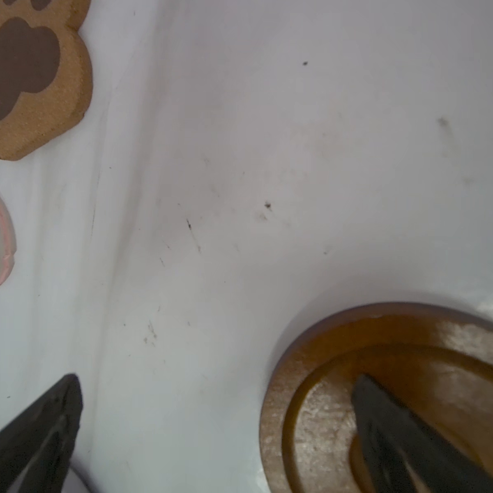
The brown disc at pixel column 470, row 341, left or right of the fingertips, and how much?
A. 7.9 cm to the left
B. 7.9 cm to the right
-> B
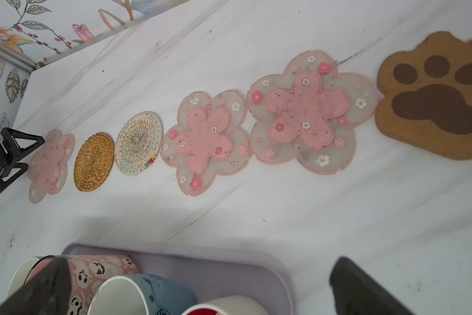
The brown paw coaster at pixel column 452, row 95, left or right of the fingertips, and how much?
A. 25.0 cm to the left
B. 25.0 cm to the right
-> B
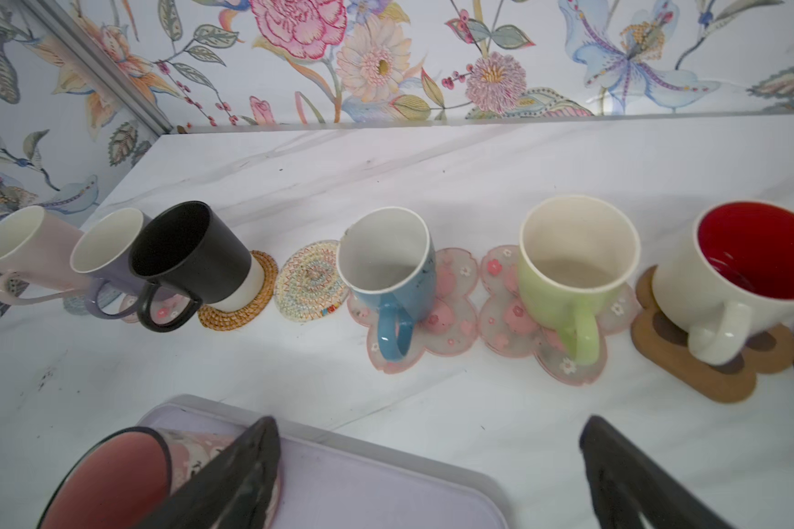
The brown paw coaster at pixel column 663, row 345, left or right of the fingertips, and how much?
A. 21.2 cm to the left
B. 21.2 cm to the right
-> B
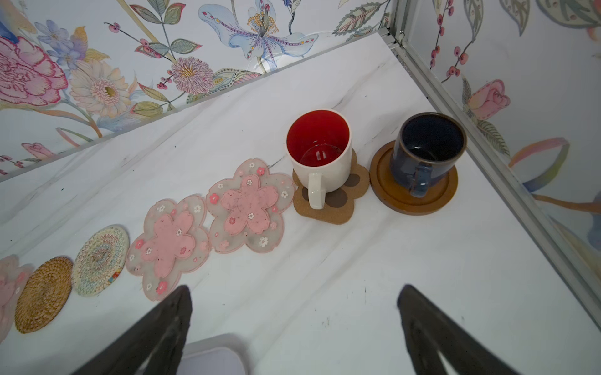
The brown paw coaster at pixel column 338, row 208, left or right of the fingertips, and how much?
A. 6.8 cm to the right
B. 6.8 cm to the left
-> A
